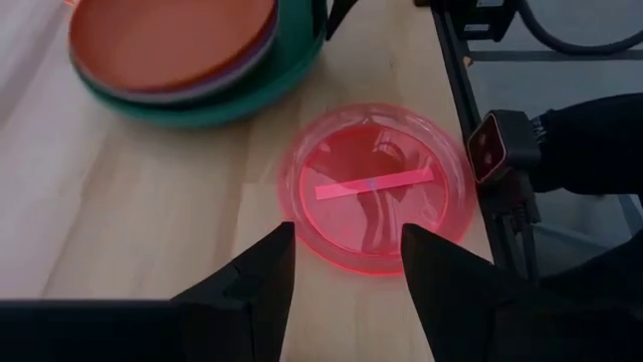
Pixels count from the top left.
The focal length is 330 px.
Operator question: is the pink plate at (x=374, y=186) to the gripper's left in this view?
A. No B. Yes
A. No
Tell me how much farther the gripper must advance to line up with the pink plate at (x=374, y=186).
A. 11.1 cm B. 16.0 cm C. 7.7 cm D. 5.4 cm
B. 16.0 cm
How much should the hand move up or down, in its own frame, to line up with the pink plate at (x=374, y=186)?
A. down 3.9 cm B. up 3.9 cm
A. down 3.9 cm
